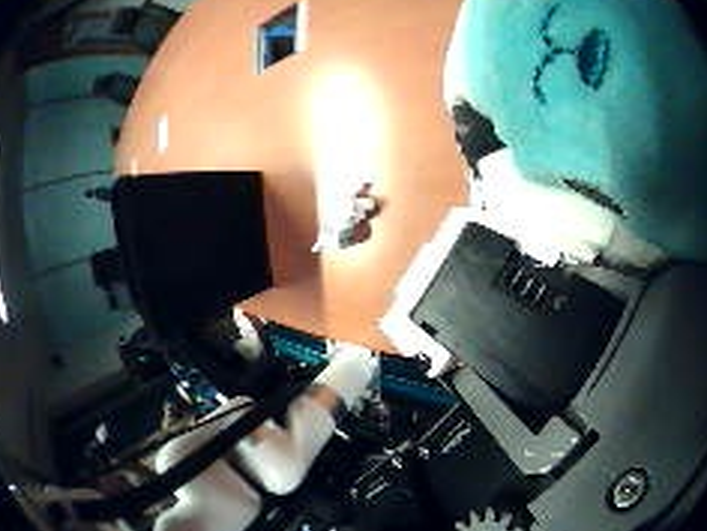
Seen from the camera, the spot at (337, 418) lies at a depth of 36.4 cm.
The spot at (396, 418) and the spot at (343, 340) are 38.0 cm apart.
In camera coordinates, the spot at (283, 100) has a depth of 38.0 cm.
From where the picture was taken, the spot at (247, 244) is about 45.1 cm away.
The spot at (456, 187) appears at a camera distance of 28.2 cm.
